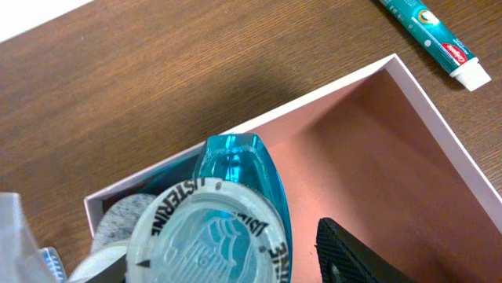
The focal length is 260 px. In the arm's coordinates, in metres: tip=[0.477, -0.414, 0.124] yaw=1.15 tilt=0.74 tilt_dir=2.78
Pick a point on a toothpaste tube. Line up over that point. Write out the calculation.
Toothpaste tube: at (456, 58)
Spot straight below the gripper: (249, 232)
Offset right in the picture ≈ 0.173 m
Offset up in the picture ≈ 0.138 m
Picture right, in the arm's axes = (cos(yaw), sin(yaw)) = (cos(1.15), sin(1.15)) = (0.408, 0.913)
Picture up, in the arm's axes = (-sin(yaw), cos(yaw)) = (-0.913, 0.408)
Move = offset right · picture right + offset up · picture up = 0.173 · (0.408, 0.913) + 0.138 · (-0.913, 0.408) = (-0.055, 0.214) m
Target = tip + move = (0.477, -0.414) + (-0.055, 0.214) = (0.422, -0.200) m
Distance to move = √((-0.055)² + 0.214²) = 0.221 m
Lined up to begin with (within 0.02 m)? 0.221 ≥ 0.02, so no
